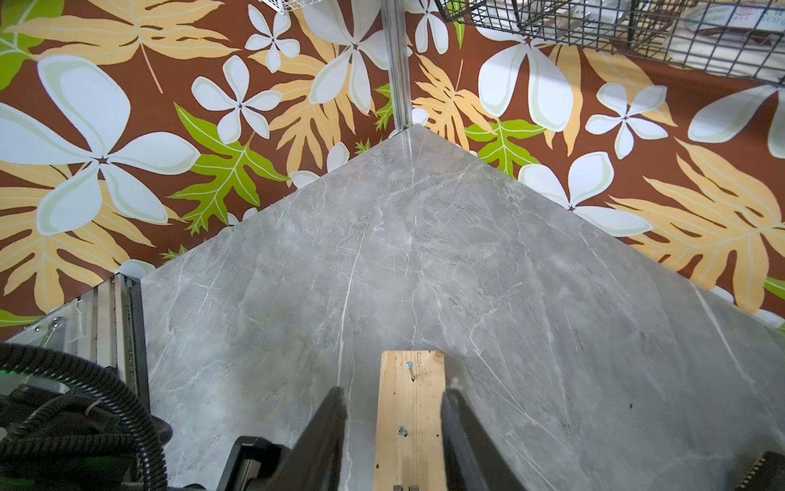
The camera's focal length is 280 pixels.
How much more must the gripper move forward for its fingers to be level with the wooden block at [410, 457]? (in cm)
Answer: 10.0cm.
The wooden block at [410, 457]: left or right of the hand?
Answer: Right.
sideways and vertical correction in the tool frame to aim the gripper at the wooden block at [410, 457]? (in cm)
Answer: 1.8cm to the right; 22.0cm down.
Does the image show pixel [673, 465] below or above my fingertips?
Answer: Below.
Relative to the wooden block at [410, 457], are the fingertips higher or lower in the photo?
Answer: Higher.
